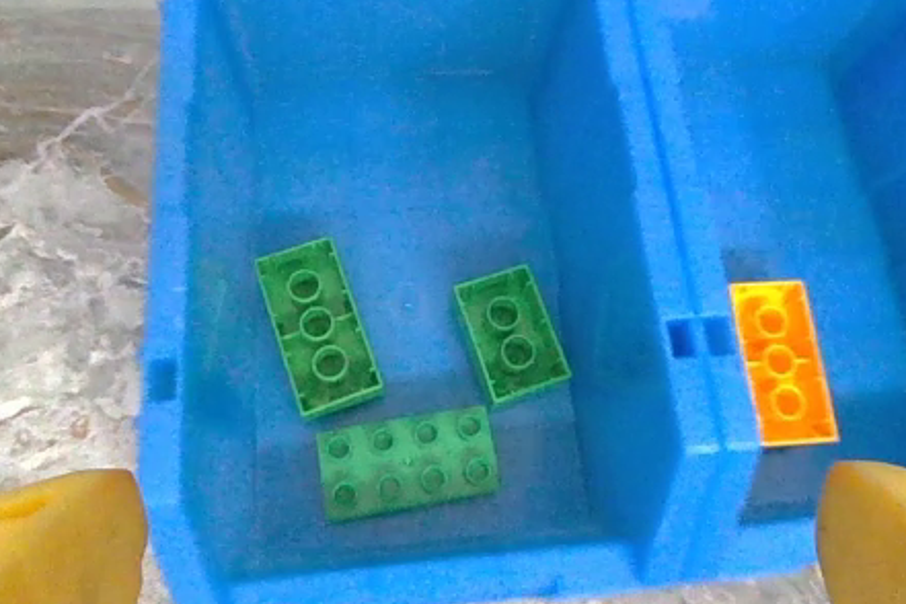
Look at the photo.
gripper opening for the small green plastic lego brick at column 407, row 463: 3.2 centimetres
the small green plastic lego brick at column 407, row 463 real-world length: 6.3 centimetres
d(the blue container at column 646, row 89, the small green plastic lego brick at column 407, row 463): 15.6 centimetres
